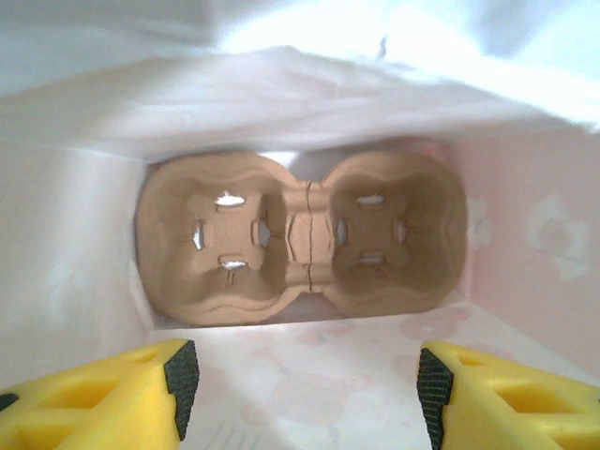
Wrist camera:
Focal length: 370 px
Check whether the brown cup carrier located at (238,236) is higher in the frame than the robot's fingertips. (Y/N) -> Y
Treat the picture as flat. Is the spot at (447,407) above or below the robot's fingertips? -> below
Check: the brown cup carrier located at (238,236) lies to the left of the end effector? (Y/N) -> Y
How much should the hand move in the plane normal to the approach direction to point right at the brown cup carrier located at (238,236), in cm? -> left 4.7 centimeters; down 5.1 centimeters
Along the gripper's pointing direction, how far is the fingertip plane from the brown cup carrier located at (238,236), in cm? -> 15.5 centimeters
